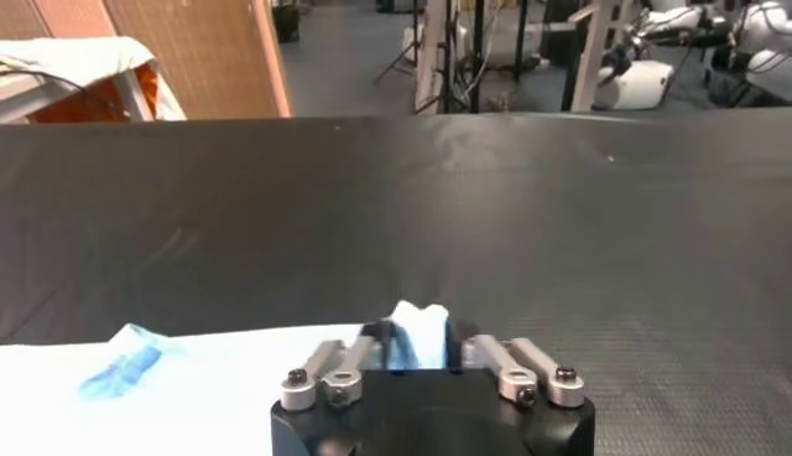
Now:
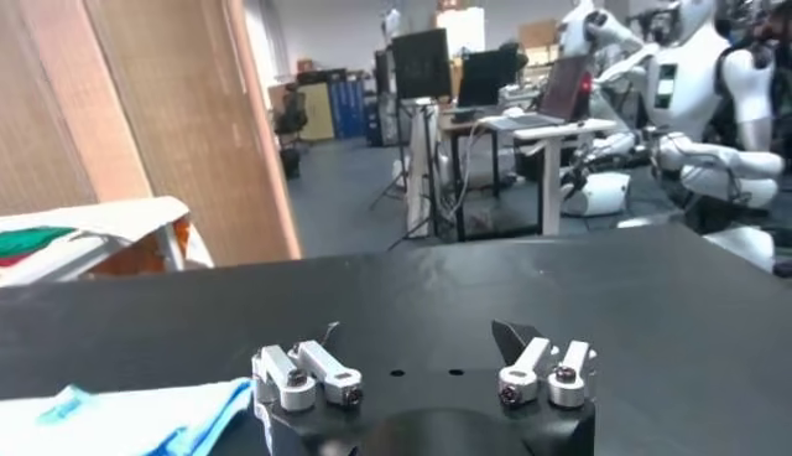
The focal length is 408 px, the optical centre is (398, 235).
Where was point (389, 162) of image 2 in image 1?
[399, 31]
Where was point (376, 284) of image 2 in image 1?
[375, 156]
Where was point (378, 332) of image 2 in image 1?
[372, 223]
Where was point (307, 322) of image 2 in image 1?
[274, 201]
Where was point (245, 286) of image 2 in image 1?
[199, 147]
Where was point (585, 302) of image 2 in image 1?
[678, 206]
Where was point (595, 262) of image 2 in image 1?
[685, 150]
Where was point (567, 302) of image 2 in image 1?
[650, 204]
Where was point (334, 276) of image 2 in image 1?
[319, 143]
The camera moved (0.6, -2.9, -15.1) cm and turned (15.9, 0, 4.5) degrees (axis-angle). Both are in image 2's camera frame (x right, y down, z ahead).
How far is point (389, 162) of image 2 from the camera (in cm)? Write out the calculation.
Match in image 1: (399, 31)
Lens distortion: small
Corrected for the turn = (399, 31) rotated by (-15.9, 0, -4.5) degrees = (389, 159)
Parallax in y = 159 - 162 = -3 px, too small to triangulate
Depth by eye ≈ 520.1 cm
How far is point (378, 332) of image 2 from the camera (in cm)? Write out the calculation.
Match in image 1: (372, 223)
Lens distortion: small
Corrected for the turn = (372, 223) rotated by (-15.9, 0, -4.5) degrees = (375, 340)
Parallax in y = 340 - 332 = 8 px, too small to triangulate
Depth by eye ≈ 46.2 cm
